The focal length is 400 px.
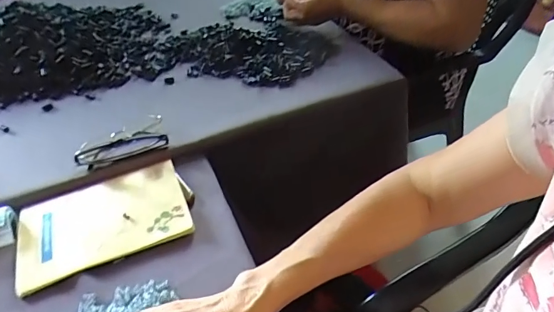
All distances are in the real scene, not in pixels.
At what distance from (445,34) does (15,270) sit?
72.7cm

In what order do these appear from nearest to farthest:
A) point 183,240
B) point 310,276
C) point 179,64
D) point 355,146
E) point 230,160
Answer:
point 310,276 → point 183,240 → point 230,160 → point 355,146 → point 179,64

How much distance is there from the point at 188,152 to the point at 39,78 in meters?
0.373

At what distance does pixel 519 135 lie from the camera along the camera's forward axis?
306 millimetres

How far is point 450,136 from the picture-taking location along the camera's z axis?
1.023 metres

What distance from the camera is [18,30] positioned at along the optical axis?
2.558ft

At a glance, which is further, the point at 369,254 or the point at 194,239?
the point at 194,239

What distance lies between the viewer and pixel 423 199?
15.91 inches

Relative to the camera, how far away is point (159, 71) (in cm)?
78.5

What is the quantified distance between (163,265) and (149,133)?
0.792ft

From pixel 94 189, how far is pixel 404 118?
529 millimetres

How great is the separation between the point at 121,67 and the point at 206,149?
31.1 cm

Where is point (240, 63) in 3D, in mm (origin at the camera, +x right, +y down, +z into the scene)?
(-69, -175, 754)

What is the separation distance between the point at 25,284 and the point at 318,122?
18.01 inches

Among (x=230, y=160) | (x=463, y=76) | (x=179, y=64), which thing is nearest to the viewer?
(x=230, y=160)

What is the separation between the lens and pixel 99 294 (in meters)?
0.442

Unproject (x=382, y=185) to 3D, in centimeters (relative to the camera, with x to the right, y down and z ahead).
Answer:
(10.9, 3.1, 41.7)

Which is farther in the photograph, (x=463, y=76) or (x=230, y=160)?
(x=463, y=76)

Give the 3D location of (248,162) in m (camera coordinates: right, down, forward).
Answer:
(-0.047, 0.011, 0.659)

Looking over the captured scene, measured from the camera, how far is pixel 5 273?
1.561ft

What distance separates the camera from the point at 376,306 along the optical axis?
1.510ft

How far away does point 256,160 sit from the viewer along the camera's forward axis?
2.169 feet

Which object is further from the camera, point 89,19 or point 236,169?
point 89,19
